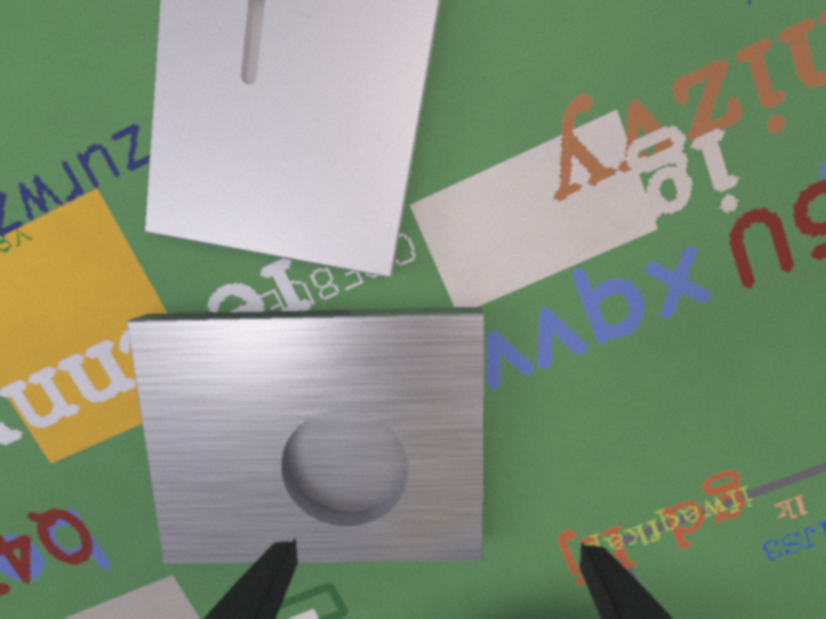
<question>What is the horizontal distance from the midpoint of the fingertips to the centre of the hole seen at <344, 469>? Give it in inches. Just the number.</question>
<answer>1.2</answer>
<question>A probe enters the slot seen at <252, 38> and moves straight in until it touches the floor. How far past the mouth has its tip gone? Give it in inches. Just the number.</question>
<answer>0.2</answer>
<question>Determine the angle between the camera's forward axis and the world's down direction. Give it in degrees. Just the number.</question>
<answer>11</answer>
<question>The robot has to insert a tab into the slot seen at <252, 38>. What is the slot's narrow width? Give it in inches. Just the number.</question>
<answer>0.2</answer>
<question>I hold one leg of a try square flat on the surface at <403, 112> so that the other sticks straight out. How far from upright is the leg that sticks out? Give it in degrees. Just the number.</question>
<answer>0</answer>
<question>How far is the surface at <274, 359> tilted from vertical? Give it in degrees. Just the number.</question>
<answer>90</answer>
